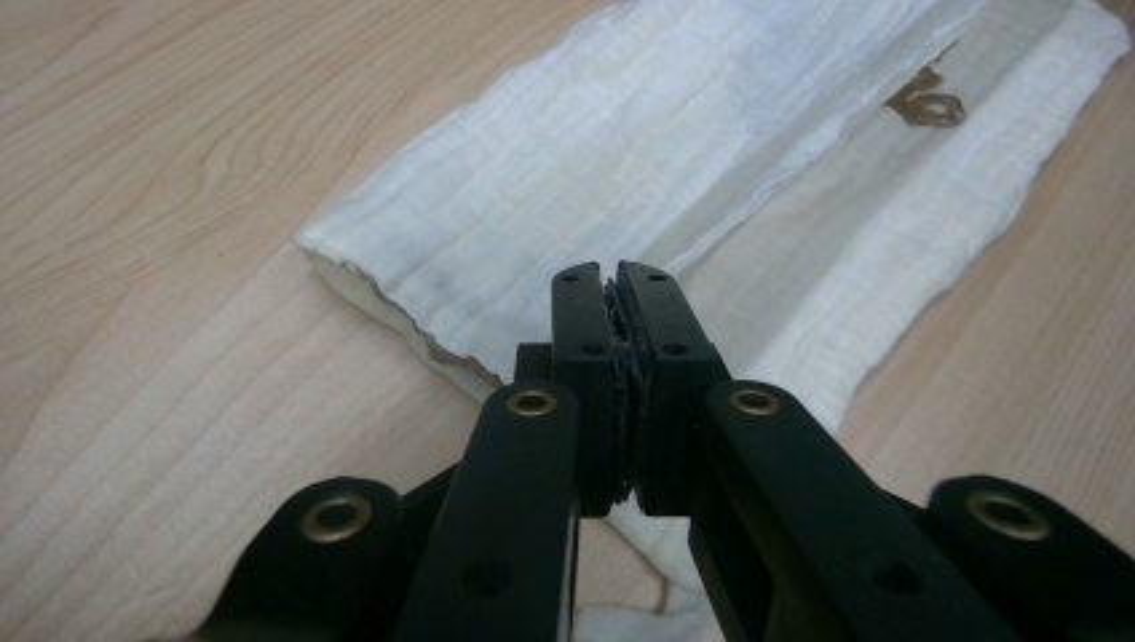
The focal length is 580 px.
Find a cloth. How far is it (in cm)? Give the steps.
Position in the image: (691, 145)
Opposite edges: (325, 215), (1013, 215)
Size in pixels = 1013 - 325 = 688 px
Real size ~ 22.8 cm
Distance from the camera = focal length * real size / size in pixels = 580 * 22.8 / 688 = 19.2 cm
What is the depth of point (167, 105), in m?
0.18
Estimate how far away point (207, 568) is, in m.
0.13
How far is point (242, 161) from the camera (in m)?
0.18
